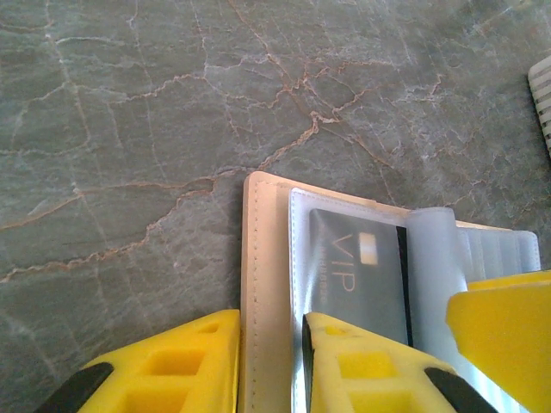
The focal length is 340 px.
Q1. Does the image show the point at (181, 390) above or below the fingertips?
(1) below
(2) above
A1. 1

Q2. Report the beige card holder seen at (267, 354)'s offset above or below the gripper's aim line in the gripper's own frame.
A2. down by 5 millimeters

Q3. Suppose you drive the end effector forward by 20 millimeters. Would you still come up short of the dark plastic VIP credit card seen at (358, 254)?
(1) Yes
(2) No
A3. 1

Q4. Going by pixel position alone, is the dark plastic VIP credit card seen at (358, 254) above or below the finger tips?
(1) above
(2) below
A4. 1

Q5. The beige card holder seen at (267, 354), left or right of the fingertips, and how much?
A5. left by 2 millimeters

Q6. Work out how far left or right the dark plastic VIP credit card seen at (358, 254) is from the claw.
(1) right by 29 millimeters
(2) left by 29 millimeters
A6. 1

